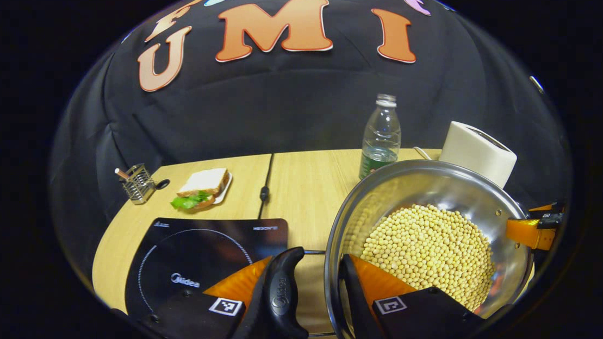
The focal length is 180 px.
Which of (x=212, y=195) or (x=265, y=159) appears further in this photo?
(x=265, y=159)

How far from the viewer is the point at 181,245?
0.197m

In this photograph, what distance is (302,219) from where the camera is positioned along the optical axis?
316 mm

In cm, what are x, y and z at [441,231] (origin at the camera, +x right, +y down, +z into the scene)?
(19.0, 9.2, 16.5)

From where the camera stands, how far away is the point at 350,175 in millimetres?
435

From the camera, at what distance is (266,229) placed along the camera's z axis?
23.6 centimetres

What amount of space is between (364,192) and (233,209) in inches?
11.48

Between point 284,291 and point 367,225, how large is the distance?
13.6 centimetres

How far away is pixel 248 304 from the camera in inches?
2.36

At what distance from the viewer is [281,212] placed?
1.096 ft

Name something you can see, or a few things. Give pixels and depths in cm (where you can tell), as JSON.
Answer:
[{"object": "clear water bottle", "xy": [380, 136]}, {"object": "steel pot", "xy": [436, 184], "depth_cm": 18.3}, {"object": "wooden table", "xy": [306, 184], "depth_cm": 41.3}, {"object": "plate", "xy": [222, 194], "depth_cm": 37.3}, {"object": "black handle", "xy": [284, 290], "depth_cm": 7.9}, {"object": "small wire holder", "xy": [137, 183]}]

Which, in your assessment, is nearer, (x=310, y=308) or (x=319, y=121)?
(x=310, y=308)

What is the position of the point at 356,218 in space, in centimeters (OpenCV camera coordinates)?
(5.3, 5.3, 15.6)

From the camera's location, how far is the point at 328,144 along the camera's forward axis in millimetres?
612

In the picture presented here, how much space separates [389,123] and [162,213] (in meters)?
0.549

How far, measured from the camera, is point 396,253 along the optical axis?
15.6cm

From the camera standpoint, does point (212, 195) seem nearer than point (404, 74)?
Yes

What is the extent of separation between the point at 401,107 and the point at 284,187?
18.94 inches
